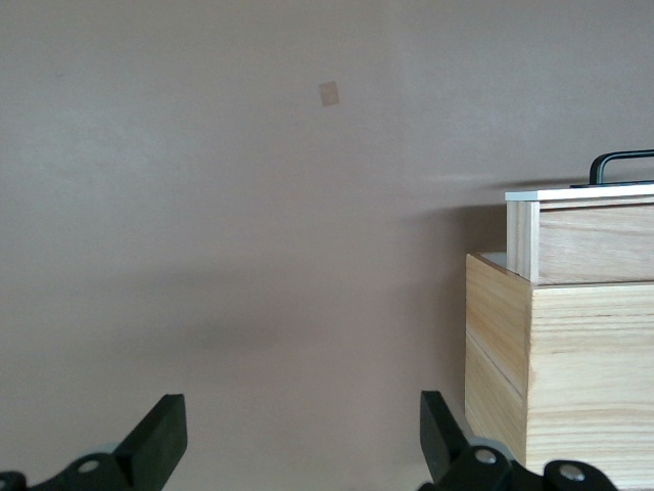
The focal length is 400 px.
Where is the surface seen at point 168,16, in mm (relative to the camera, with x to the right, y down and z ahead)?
(-212, -304, 513)

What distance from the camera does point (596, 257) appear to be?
0.380m

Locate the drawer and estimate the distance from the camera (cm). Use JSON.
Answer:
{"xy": [587, 235], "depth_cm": 37.7}

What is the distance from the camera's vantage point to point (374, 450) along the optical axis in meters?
0.615

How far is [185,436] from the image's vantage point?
0.152m

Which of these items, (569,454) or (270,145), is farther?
(270,145)

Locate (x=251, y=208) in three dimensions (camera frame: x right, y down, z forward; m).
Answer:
(-0.108, -0.058, 0.548)

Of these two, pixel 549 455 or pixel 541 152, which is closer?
pixel 549 455

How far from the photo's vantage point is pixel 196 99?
0.526 meters

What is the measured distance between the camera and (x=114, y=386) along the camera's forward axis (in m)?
0.594

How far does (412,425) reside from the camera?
1.991 feet

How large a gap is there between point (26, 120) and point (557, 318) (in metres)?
0.687

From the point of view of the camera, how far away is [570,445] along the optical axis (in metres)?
0.377

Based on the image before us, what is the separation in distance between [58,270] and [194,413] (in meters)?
0.289

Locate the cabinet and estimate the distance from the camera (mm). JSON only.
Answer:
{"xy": [572, 378], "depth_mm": 366}

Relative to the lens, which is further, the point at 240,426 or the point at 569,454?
the point at 240,426

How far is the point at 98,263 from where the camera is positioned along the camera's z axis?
563mm

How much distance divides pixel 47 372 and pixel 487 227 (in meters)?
0.681

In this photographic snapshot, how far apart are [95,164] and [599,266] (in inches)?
24.44
